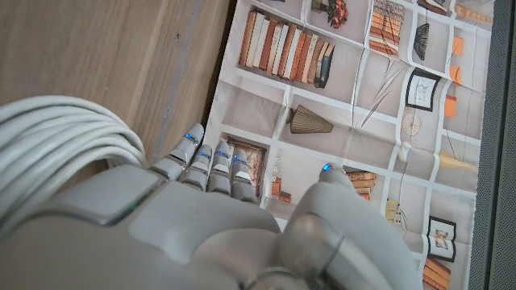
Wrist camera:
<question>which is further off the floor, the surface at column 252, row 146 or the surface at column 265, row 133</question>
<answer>surface at column 265, row 133</answer>
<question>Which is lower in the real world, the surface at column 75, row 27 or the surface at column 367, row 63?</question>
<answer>surface at column 75, row 27</answer>
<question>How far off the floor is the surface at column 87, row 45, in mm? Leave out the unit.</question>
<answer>0</answer>
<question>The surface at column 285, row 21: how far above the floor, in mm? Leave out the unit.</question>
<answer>155</answer>
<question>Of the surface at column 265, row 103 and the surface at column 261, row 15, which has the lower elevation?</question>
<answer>surface at column 261, row 15</answer>
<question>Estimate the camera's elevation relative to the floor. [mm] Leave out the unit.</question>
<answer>107</answer>
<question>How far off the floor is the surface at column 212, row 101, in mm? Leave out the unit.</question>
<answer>17</answer>
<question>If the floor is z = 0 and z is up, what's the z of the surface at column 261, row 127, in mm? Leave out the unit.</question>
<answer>162</answer>
